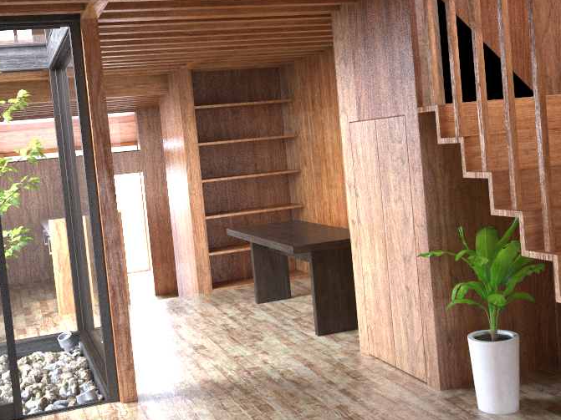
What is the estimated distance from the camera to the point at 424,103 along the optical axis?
523 cm

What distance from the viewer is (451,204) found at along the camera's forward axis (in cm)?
420

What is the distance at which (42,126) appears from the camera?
941cm

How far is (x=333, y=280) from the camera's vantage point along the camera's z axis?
18.4 feet

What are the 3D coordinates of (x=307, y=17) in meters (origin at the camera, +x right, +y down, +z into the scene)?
(0.18, -1.30, 4.99)

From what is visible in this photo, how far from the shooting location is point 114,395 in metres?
4.49

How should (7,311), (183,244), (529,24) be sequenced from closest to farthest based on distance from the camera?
(529,24) → (7,311) → (183,244)

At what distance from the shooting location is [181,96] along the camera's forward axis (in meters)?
7.43

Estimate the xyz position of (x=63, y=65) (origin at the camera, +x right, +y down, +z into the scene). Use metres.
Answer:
(-1.68, -1.12, 5.65)

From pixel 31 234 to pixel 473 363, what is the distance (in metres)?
6.93

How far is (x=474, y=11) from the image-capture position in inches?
141

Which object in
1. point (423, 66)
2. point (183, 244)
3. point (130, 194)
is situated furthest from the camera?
point (130, 194)

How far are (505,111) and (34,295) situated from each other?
6.42m

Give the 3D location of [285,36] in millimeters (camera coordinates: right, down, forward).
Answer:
(39, -1377, 5836)

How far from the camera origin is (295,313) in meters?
6.39

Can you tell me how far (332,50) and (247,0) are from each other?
265cm

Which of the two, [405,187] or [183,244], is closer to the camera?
[405,187]

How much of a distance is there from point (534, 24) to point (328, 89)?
394 cm

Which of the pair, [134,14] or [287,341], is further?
[287,341]

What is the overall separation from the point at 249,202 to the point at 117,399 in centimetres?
392

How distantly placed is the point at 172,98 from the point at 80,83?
3393 millimetres

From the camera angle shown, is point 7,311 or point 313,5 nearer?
point 7,311

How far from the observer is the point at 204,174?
7964 millimetres
